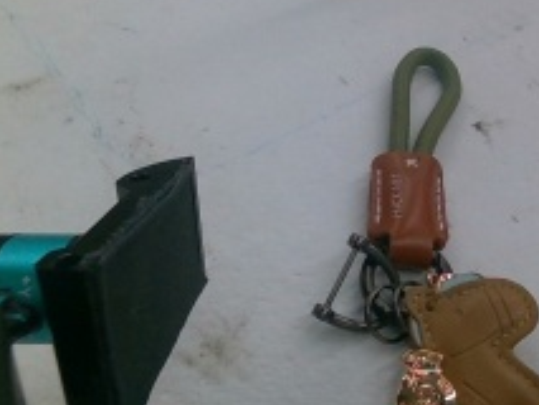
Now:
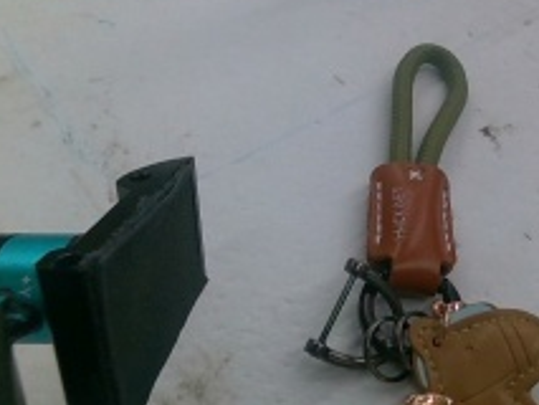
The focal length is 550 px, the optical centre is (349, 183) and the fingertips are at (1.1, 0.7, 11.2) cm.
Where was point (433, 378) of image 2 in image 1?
[427, 337]
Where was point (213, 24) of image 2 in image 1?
[227, 30]
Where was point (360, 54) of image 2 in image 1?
[362, 57]
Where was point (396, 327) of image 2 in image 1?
[393, 295]
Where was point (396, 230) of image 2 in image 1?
[394, 210]
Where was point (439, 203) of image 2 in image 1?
[433, 188]
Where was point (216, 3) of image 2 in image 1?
[229, 12]
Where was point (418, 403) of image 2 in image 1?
[413, 358]
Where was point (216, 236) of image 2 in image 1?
[231, 218]
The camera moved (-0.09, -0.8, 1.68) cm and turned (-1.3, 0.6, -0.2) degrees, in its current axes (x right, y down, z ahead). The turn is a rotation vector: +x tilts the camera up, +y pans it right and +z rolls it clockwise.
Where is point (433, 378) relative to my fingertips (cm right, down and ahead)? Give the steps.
In image 1: (427, 337)
Lens distortion: small
Without the rotation = (427, 337) rotated by (1.3, -0.6, 0.2) degrees = (420, 324)
Disparity in y = 324 - 378 = -54 px
Pixels from centre = 324 - 183 = 141 px
Depth = (focal length * move down - pixels from centre * move ahead) / disparity = (550 * (-0.8) - 141 * 1.68) / (-54) = (-440 - 236.88) / (-54) = -676.88 / (-54) = 12.5 cm
Right of the camera = (x - centre x) * depth / focal length = (433 - 349) * 12.5 / 550 = 1.9 cm
Down from the camera = (y - centre y) * depth / focal length = (378 - 183) * 12.5 / 550 = 4.4 cm
From the fingertips = (right, down, depth) - fingertips = (1.9, 4.4, 12.5) - (1.1, 0.7, 11.2) = (0.8, 3.7, 1.3) cm
Between the fingers? no
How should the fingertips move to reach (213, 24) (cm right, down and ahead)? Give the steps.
In image 1: (227, 30)
Lens distortion: small
Without the rotation = (227, 30) rotated by (1.3, -0.6, 0.2) degrees = (221, 16)
Disparity in x = 221 - 213 = 8 px, too small to triangulate
Estimated depth ~ 21.6 cm
Right of the camera = (x - centre x) * depth / focal length = (213 - 349) * 21.6 / 550 = -5.3 cm
Down from the camera = (y - centre y) * depth / focal length = (24 - 183) * 21.6 / 550 = -6.2 cm
From the fingertips = (right, down, depth) - fingertips = (-5.3, -6.2, 21.6) - (1.1, 0.7, 11.2) = (-6.4, -6.9, 10.4) cm
Between the fingers? no
